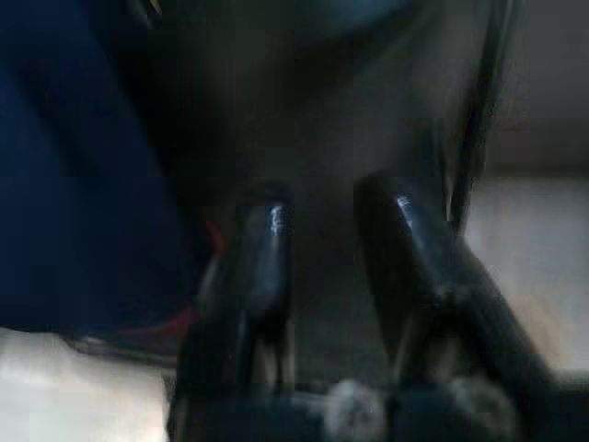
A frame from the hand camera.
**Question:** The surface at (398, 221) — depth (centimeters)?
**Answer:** 6.9 centimeters

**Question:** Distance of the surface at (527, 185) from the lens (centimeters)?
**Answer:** 84.8 centimeters

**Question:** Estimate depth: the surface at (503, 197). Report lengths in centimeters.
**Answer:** 84.3 centimeters

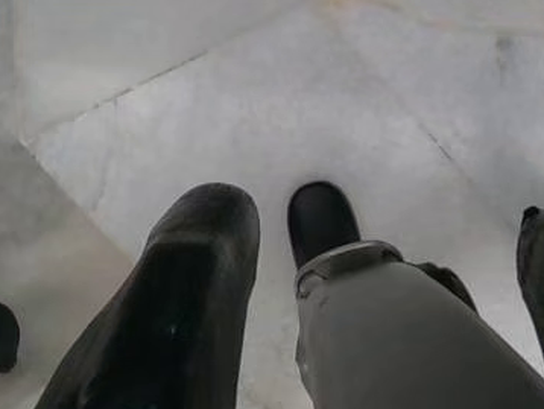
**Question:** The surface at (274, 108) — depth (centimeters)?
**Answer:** 65.1 centimeters

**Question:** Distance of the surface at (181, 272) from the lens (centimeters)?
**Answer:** 7.3 centimeters

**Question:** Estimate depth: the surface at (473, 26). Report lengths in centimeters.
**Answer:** 62.7 centimeters

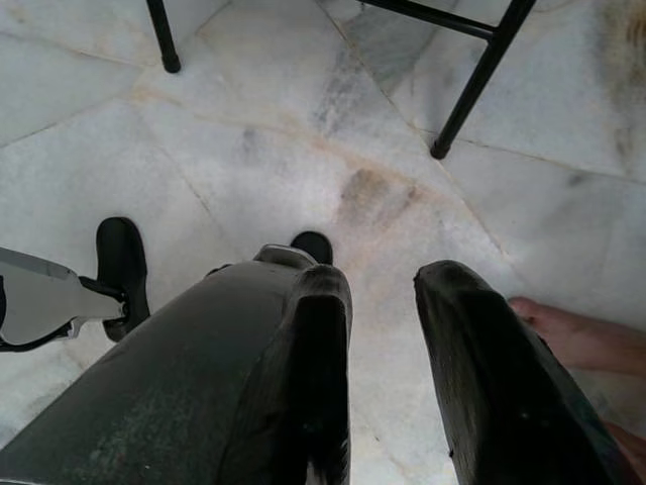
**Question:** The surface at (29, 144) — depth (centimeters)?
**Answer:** 63.6 centimeters

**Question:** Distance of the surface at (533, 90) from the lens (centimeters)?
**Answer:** 61.8 centimeters

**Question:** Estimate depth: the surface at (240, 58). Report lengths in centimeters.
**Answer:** 61.4 centimeters

